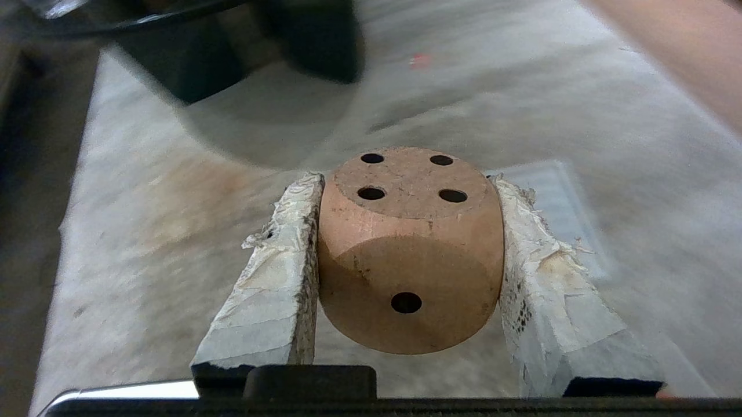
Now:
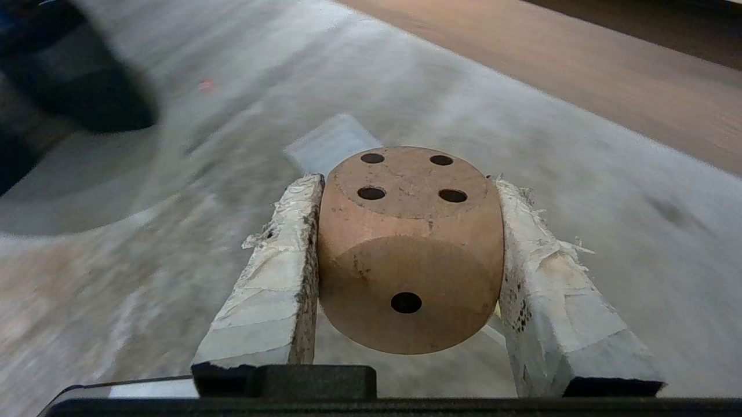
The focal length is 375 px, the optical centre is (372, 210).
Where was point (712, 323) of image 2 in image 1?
out of view
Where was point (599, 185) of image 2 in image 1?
[724, 191]
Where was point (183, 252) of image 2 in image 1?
hidden
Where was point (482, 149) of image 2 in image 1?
[585, 139]
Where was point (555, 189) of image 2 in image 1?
[667, 189]
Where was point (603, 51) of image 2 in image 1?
out of view
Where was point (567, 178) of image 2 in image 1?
[683, 179]
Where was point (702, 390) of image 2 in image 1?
out of view
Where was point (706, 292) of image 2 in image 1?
out of view
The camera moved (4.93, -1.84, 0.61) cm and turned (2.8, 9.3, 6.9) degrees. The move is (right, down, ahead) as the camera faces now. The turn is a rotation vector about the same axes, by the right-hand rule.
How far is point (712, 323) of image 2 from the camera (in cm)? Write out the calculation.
In image 1: out of view, so can't triangulate
Depth by eye ≈ 60.1 cm
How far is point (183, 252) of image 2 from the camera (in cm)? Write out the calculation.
In image 1: hidden, so can't triangulate
Depth by eye ≈ 83.1 cm
